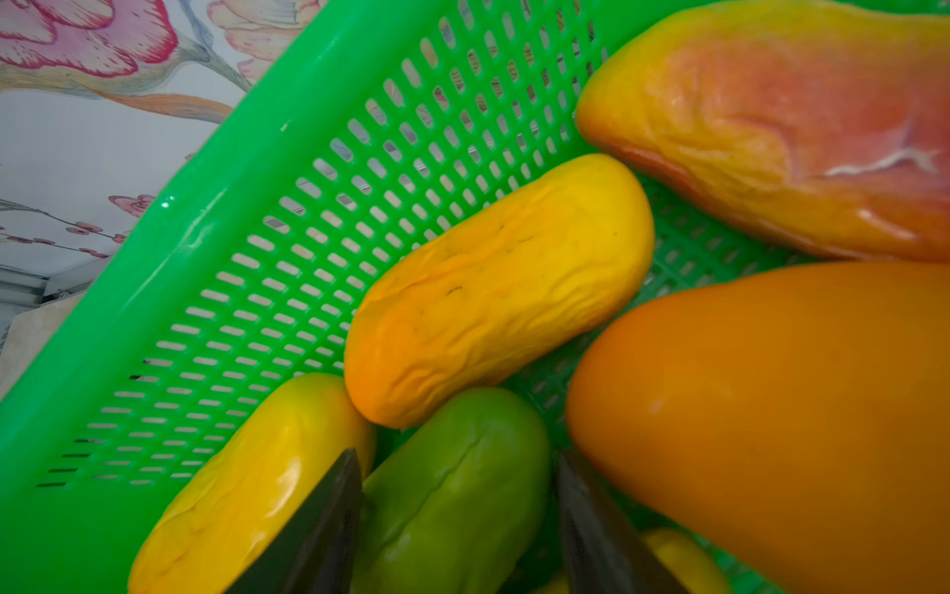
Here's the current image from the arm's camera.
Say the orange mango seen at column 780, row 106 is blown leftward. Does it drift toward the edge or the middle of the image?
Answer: the middle
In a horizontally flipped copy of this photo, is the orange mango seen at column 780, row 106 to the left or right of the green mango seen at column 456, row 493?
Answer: left
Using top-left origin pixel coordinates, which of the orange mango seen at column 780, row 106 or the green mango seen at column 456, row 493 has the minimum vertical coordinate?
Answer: the orange mango
